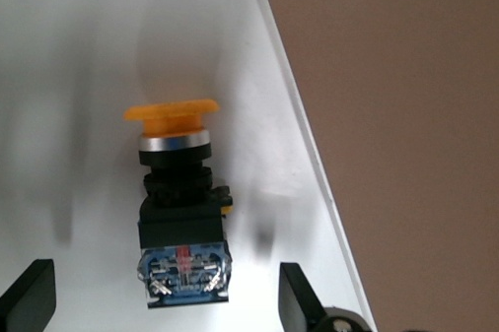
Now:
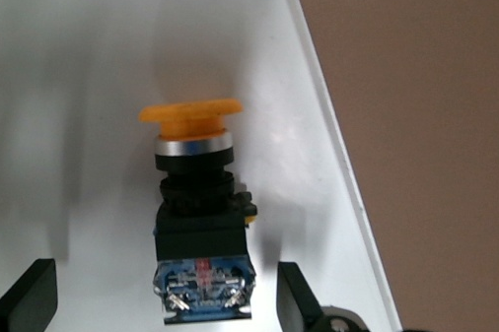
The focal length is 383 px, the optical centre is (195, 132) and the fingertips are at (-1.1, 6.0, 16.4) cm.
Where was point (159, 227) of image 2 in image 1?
[143, 217]
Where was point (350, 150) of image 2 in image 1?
[321, 147]
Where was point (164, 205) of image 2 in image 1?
[147, 197]
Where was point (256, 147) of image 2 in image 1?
[233, 144]
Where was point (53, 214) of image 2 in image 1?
[50, 208]
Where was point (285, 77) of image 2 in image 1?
[260, 79]
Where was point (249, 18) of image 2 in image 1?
[227, 24]
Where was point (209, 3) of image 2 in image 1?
[191, 10]
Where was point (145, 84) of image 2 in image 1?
[131, 85]
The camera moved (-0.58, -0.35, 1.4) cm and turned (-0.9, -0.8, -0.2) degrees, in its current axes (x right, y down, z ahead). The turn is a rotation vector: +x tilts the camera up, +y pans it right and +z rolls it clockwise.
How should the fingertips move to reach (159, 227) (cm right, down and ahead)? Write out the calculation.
In image 1: (143, 217)
Lens distortion: small
Without the rotation = (143, 217) rotated by (0.9, 0.8, 0.2) degrees = (148, 210)
Shift in y = 210 − 227 = -17 px
Pixels from centre = 210 − 132 = 78 px
Depth = (focal length × move down − pixels from centre × move ahead) ÷ shift = (383 × (-0.35) − 78 × 1.4) ÷ (-17) = (-134.05 − 109.2) ÷ (-17) = -243.25 ÷ (-17) = 14.3 cm
Right of the camera = (x − centre x) × depth ÷ focal length = (159 − 195) × 14.3 ÷ 383 = -1.3 cm
Down from the camera = (y − centre y) × depth ÷ focal length = (227 − 132) × 14.3 ÷ 383 = 3.5 cm
Offset = (right, down, depth) − fingertips = (-1.3, 3.5, 14.3) − (-1.1, 6.0, 16.4) = (-0.2, -2.5, -2.1) cm
Is that point where the fingertips would close? no
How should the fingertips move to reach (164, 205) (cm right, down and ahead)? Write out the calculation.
In image 1: (147, 197)
Lens distortion: small
Without the rotation = (147, 197) rotated by (0.9, 0.8, 0.2) degrees = (152, 191)
Shift in y = 191 − 205 = -14 px
Pixels from centre = 191 − 132 = 59 px
Depth = (focal length × move down − pixels from centre × move ahead) ÷ shift = (383 × (-0.35) − 59 × 1.4) ÷ (-14) = (-134.05 − 82.6) ÷ (-14) = -216.65 ÷ (-14) = 15.5 cm
Right of the camera = (x − centre x) × depth ÷ focal length = (164 − 195) × 15.5 ÷ 383 = -1.3 cm
Down from the camera = (y − centre y) × depth ÷ focal length = (205 − 132) × 15.5 ÷ 383 = 3.0 cm
Offset = (right, down, depth) − fingertips = (-1.3, 3.0, 15.5) − (-1.1, 6.0, 16.4) = (-0.2, -3.0, -0.9) cm
Is that point where the fingertips would close? no
